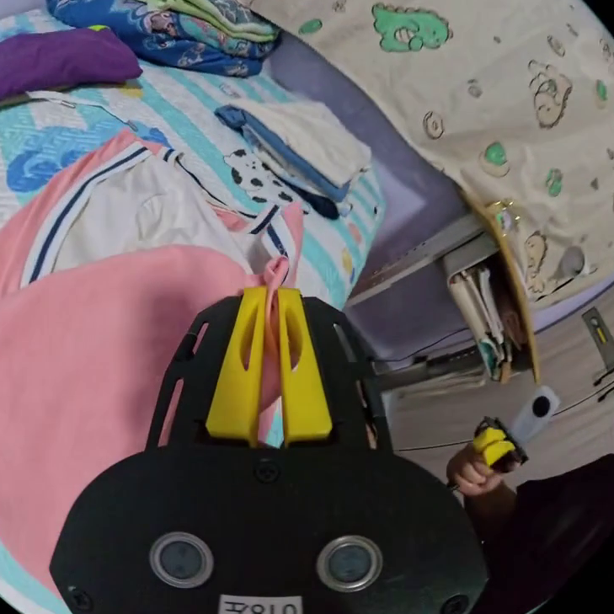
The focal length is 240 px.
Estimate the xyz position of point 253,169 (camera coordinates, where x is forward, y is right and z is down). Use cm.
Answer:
(50.2, -12.4, -33.1)

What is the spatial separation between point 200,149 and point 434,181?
96.1 cm

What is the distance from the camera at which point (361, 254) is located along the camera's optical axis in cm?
70.6

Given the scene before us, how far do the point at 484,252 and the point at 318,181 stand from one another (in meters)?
0.566

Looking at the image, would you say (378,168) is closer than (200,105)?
No

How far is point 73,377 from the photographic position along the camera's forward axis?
0.143m

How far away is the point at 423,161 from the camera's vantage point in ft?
2.764

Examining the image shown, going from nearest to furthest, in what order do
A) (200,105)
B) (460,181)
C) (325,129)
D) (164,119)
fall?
(164,119) → (200,105) → (325,129) → (460,181)

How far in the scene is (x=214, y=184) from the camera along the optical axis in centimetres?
39.3

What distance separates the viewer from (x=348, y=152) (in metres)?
0.679

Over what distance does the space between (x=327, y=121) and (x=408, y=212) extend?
58.3 cm

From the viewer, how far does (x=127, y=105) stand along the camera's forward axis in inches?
11.10

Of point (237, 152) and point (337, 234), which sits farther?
point (337, 234)

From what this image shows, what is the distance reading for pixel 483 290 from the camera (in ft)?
2.247

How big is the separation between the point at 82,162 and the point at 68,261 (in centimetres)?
16.7

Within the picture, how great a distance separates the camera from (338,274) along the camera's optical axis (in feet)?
1.792

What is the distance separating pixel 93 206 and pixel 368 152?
3.106 feet

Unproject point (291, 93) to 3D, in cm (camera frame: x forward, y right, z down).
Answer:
(83.3, -3.6, -100.2)

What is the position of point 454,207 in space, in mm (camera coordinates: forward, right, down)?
(918, 687, -431)

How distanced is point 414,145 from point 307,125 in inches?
18.97

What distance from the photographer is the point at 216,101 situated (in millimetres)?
510

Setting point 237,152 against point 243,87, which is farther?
point 243,87

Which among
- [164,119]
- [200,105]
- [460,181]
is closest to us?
[164,119]
